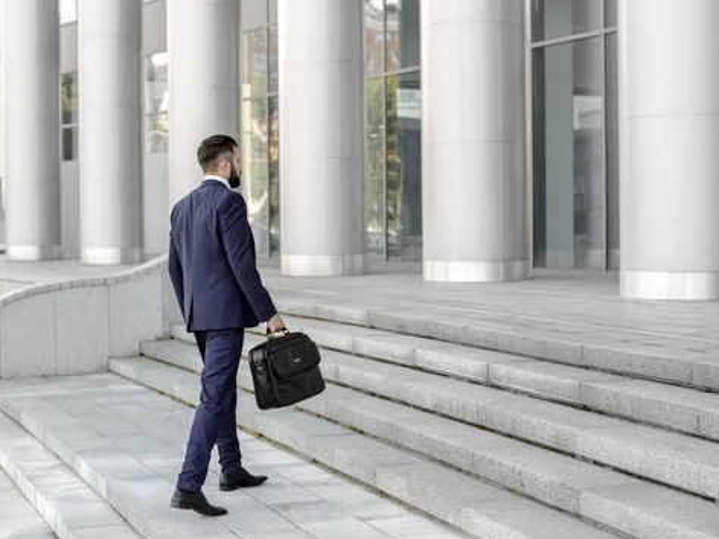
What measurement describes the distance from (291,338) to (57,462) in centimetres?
330

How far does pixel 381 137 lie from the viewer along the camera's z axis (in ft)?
88.7

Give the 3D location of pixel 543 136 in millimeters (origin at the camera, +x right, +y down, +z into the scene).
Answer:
(3348, -2431, 22622)

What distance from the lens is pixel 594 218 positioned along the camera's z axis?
21.5m

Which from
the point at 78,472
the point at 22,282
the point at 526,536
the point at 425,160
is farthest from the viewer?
the point at 22,282

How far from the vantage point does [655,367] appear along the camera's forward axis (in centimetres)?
777

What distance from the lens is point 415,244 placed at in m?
26.2

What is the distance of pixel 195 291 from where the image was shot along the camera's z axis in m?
6.75

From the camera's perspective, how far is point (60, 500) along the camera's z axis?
7.90 meters

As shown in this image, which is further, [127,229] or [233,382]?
[127,229]

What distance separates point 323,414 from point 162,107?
26.5 meters

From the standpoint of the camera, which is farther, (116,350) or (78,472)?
(116,350)

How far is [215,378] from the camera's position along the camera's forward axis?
672 centimetres

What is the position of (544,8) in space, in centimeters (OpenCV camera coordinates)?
(335, -472, 2241)

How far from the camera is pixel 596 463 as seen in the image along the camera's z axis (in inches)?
263

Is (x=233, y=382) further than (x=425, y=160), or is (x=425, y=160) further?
(x=425, y=160)

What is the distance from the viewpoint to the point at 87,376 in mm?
13615

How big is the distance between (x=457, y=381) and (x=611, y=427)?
2206 millimetres

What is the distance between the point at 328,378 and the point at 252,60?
22.1 metres

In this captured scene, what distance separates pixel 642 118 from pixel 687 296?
1.90m

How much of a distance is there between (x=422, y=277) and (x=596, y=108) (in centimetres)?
536

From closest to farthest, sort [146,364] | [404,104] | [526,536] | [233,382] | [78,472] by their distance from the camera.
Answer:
[526,536] → [233,382] → [78,472] → [146,364] → [404,104]

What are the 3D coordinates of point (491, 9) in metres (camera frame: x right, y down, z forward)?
(1.76, -3.47, 16.56)
